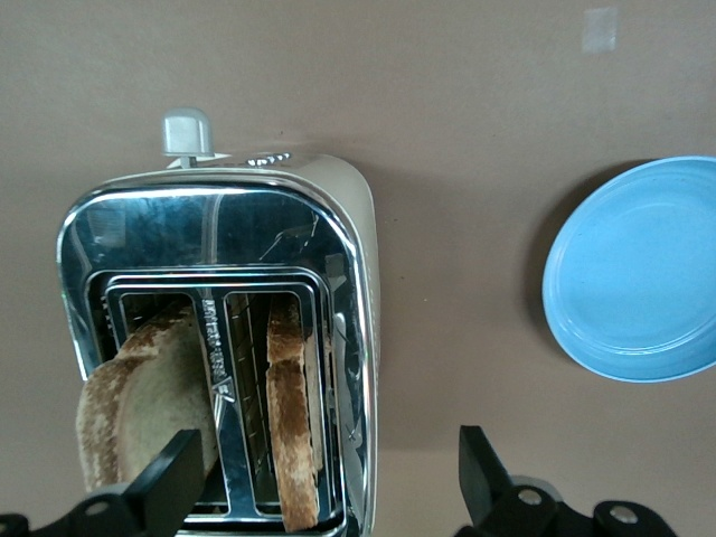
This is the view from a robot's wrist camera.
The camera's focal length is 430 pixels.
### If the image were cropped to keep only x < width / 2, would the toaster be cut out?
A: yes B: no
B

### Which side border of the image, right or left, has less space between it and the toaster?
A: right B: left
B

